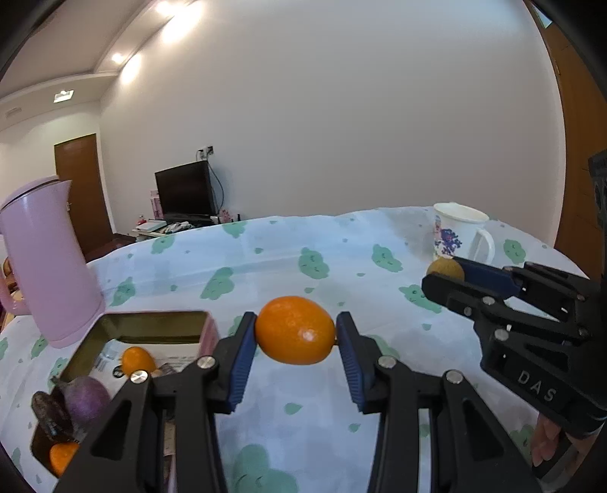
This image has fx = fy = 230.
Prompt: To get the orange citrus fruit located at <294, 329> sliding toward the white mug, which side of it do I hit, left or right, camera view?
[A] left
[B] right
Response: [A]

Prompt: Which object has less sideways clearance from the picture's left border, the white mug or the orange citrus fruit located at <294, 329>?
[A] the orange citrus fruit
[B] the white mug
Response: [A]

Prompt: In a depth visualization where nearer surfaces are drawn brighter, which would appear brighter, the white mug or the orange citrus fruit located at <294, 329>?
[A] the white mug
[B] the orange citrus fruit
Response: [B]

